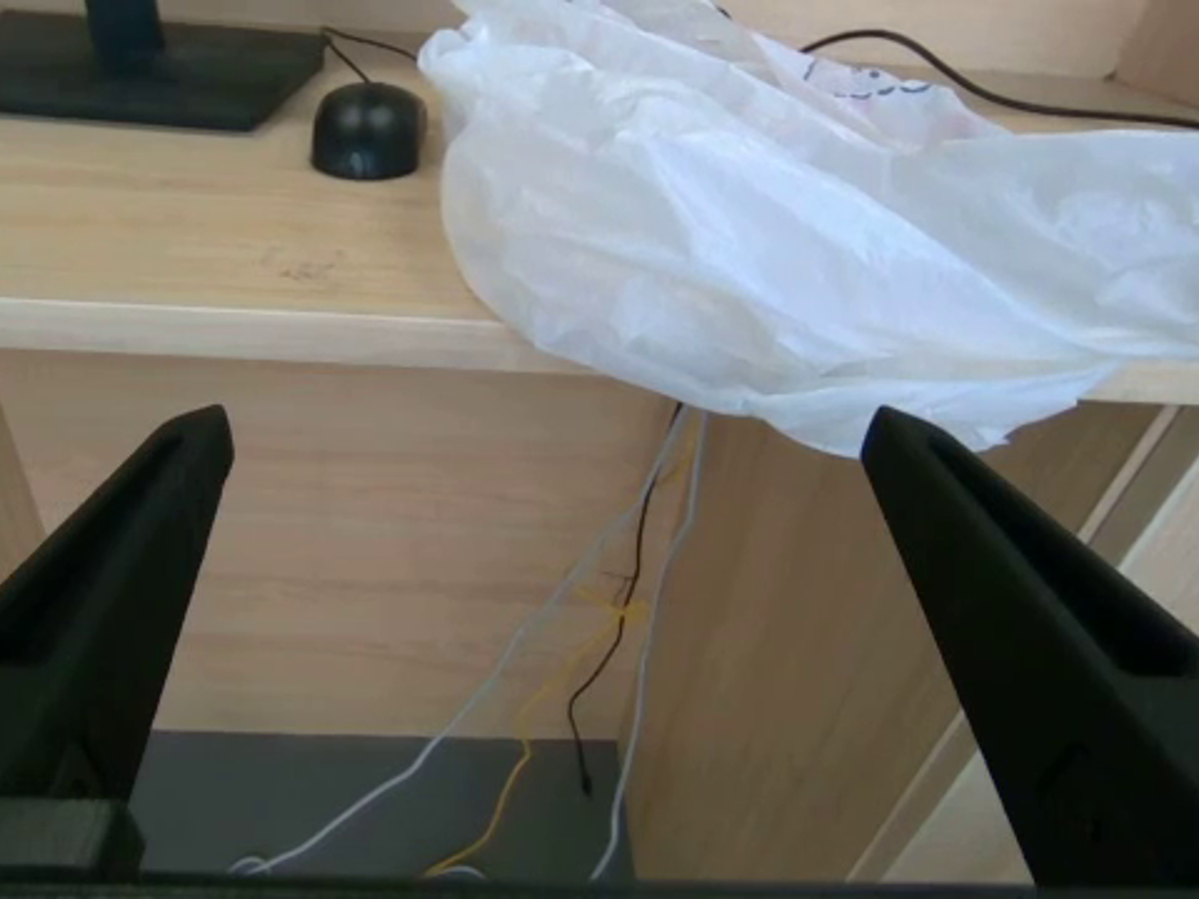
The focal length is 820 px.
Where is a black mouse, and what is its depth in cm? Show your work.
Position in the image: (363, 131)
Edges: (313, 131), (425, 131)
Size in pixels = 425 - 313 = 112 px
Physical size ~ 5.1 cm
Distance from the camera = focal length * physical size / size in pixels = 820 * 5.1 / 112 = 37.3 cm
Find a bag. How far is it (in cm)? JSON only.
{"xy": [823, 225], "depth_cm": 20.8}
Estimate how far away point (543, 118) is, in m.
0.24
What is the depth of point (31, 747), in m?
0.07
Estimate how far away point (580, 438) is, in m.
0.85
